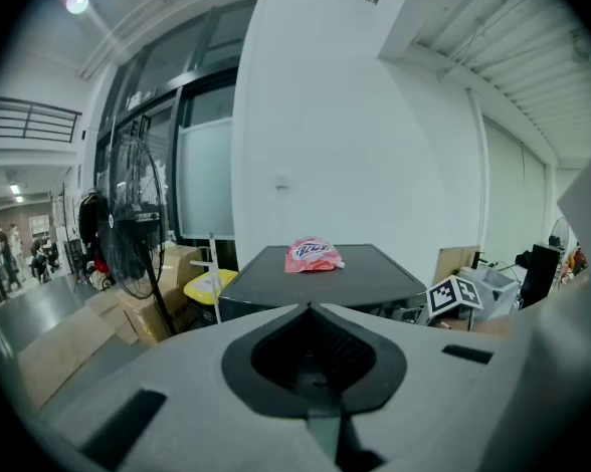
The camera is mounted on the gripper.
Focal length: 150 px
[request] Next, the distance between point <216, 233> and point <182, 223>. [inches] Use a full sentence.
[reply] The 3D distance between point <216, 233> and point <182, 223> comes to 18.3 in.
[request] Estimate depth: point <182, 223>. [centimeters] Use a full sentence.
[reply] Seen from the camera, point <182, 223> lies at a depth of 149.9 cm.
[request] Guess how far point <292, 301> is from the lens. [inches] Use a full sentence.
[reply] From the viewpoint of this photo, point <292, 301> is 14.2 in away.
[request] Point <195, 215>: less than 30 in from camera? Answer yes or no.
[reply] no
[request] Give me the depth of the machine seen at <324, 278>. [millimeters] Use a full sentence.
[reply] From the lens, the machine seen at <324, 278> is about 466 mm away.
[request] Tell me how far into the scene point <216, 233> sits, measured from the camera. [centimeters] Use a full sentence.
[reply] The distance between the lens and point <216, 233> is 149.3 cm.
